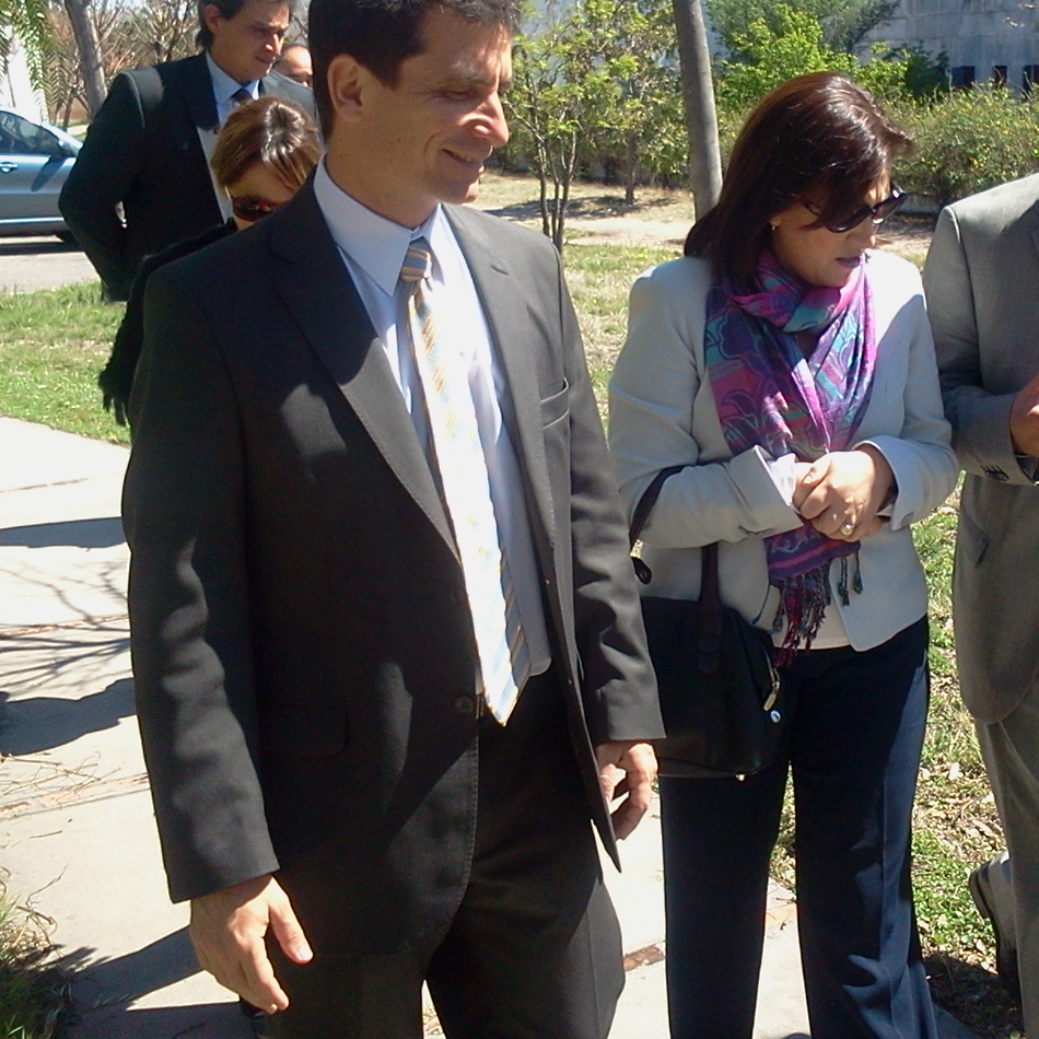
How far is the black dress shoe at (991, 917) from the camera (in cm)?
328.1
